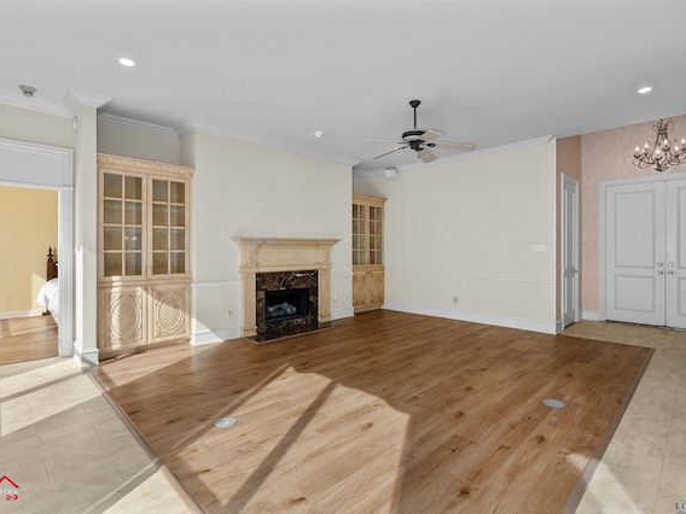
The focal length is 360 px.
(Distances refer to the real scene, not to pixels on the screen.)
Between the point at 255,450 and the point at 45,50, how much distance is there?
147 inches

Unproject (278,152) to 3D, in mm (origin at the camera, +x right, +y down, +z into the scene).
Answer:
(-1039, -1680, 5859)

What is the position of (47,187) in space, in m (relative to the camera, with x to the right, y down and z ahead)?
(-3.42, -0.80, 4.23)

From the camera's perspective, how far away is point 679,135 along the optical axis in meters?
5.62

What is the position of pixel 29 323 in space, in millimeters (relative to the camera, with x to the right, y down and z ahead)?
(-5180, 1108, 6037)

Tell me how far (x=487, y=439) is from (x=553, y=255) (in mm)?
4030

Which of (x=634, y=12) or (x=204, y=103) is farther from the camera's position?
(x=204, y=103)

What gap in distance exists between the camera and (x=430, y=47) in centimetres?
310

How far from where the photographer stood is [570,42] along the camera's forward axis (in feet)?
9.96

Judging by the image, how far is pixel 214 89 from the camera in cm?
395

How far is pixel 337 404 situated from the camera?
3.05 m

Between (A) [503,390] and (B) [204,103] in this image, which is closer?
(A) [503,390]

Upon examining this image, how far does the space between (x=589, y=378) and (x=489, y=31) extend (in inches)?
133

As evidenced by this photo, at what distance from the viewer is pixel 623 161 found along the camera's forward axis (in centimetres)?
615

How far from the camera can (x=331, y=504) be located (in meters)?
1.86

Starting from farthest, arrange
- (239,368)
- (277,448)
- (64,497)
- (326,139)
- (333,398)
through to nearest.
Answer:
(326,139)
(239,368)
(333,398)
(277,448)
(64,497)

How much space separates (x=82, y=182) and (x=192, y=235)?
1.36 m

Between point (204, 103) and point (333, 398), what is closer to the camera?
point (333, 398)

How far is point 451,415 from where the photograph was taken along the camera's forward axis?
9.33ft

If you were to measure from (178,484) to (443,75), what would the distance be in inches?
155

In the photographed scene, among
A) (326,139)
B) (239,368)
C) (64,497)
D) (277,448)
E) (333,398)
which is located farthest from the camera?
(326,139)

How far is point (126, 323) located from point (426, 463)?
13.0ft

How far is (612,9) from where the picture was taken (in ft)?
8.57
